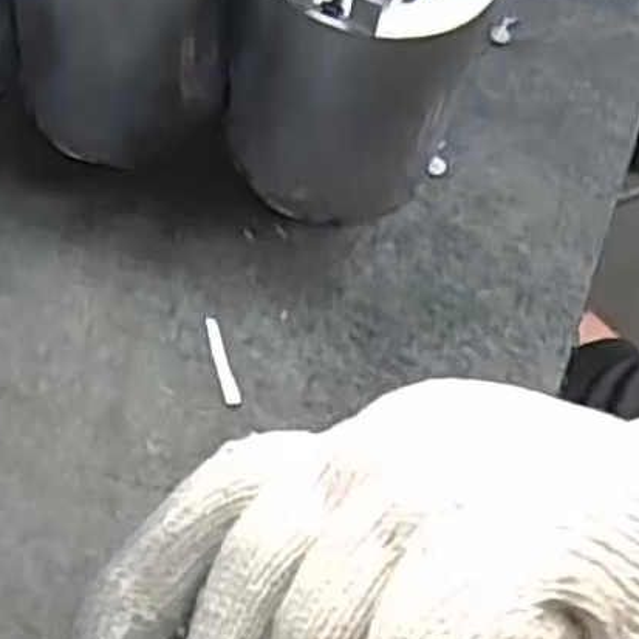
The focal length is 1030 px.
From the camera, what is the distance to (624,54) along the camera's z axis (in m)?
0.50

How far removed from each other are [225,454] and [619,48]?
35.2cm

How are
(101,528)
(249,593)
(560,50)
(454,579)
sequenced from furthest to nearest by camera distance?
(560,50) → (101,528) → (249,593) → (454,579)

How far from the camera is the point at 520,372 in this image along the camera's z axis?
408mm

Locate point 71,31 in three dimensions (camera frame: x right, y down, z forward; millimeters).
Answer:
(-93, -108, 376)

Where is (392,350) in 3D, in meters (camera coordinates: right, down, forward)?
(0.028, 0.012, 0.405)

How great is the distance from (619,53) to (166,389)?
0.28 m

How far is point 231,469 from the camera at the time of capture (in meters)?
0.23

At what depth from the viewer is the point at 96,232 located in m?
0.41

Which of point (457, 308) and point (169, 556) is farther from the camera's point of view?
point (457, 308)

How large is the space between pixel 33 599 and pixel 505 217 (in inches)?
9.50

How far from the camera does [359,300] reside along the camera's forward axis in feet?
1.35

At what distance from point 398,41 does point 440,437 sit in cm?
17.0

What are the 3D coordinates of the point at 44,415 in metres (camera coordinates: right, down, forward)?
(-0.099, 0.035, 0.366)

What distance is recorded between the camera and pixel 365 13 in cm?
32.9

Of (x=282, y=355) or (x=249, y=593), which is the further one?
(x=282, y=355)

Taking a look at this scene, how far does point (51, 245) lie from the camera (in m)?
0.40

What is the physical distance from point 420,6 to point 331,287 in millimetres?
117

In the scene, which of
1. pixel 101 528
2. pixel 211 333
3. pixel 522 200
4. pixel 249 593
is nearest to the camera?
pixel 249 593

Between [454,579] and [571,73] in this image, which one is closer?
[454,579]

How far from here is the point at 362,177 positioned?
1.371ft

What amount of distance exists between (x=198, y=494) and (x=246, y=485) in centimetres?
1.1

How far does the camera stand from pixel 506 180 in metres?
0.45
